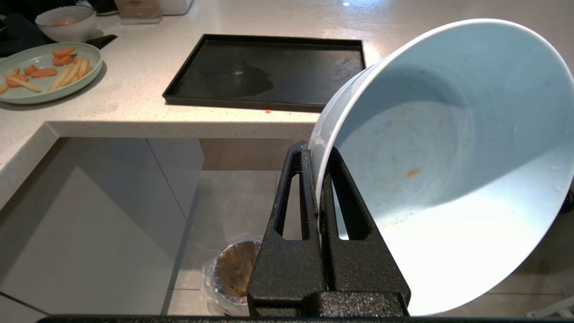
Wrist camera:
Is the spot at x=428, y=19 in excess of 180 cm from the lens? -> nope
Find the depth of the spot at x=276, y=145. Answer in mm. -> The spot at x=276, y=145 sits about 1637 mm away.
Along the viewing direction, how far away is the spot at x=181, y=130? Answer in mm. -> About 503 mm from the camera.
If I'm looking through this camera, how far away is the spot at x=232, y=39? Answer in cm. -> 66.6 cm, roughly.
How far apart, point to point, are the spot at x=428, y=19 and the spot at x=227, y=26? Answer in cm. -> Around 54.9 cm.
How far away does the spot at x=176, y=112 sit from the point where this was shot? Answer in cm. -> Around 50.6 cm.
